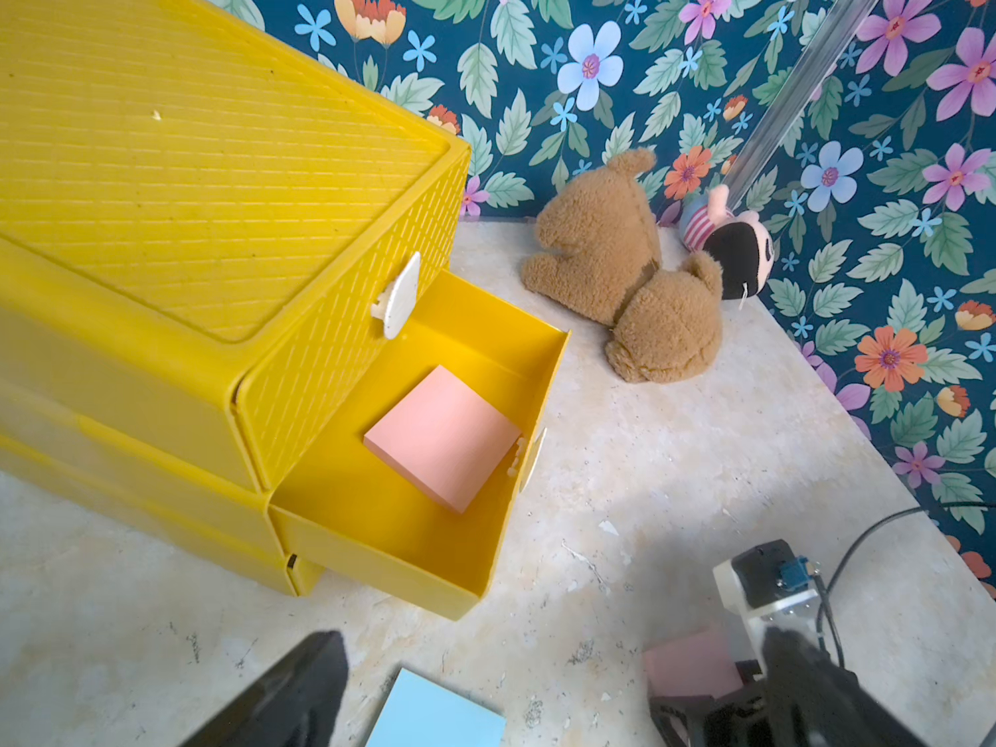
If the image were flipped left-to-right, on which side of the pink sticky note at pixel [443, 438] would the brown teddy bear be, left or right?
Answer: left
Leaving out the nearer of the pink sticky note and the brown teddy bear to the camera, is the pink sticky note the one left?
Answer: no
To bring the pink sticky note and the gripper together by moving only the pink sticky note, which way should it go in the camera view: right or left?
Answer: right
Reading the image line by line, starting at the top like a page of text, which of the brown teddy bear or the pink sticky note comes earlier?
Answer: the brown teddy bear
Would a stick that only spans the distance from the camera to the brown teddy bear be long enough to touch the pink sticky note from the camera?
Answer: yes
